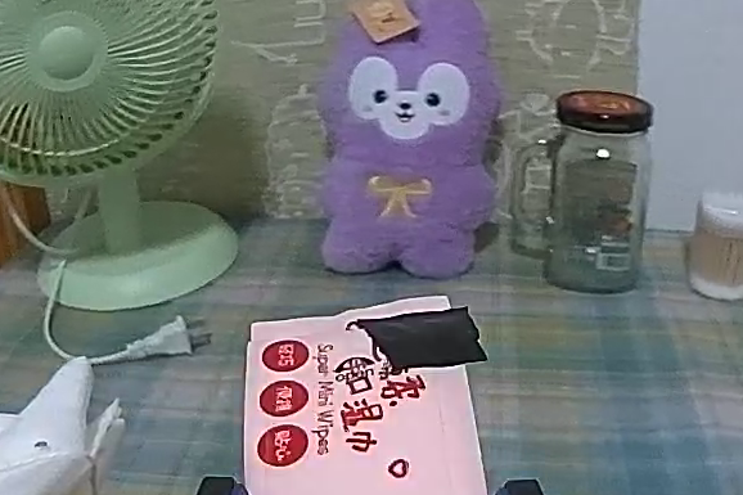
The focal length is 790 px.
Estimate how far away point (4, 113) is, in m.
0.466
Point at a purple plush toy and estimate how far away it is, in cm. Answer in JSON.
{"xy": [402, 152], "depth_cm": 57.9}
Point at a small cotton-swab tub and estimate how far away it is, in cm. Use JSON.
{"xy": [730, 242], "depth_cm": 55.1}
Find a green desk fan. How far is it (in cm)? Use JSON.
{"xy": [68, 75], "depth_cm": 46.0}
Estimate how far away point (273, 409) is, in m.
0.137
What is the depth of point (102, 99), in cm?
48.1
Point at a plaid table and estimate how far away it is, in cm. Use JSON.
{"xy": [737, 448], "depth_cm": 42.5}
